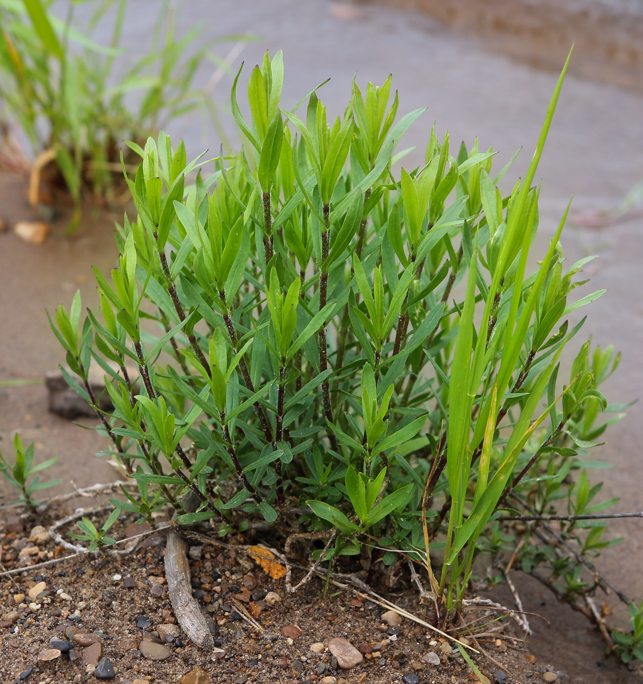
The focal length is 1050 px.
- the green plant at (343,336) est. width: 0.328 metres
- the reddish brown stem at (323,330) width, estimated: 0.004 metres
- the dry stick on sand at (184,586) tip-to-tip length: 0.091 metres
